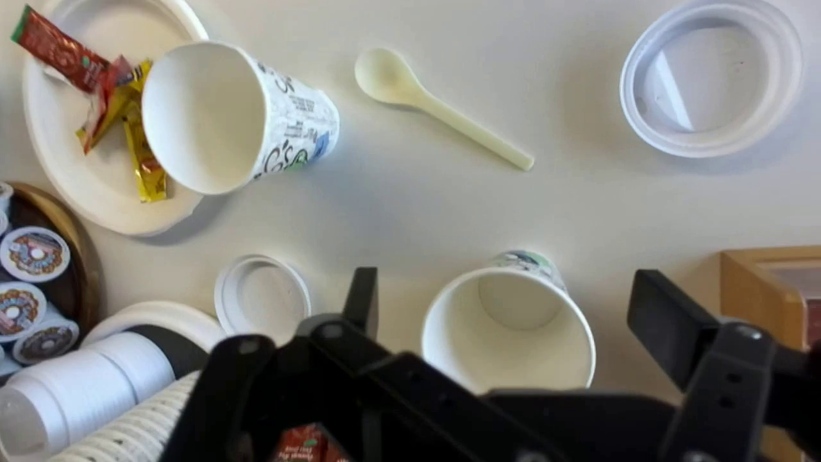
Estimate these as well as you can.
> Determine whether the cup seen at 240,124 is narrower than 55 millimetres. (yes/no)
no
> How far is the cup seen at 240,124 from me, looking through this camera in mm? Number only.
305
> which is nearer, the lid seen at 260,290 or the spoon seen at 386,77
spoon
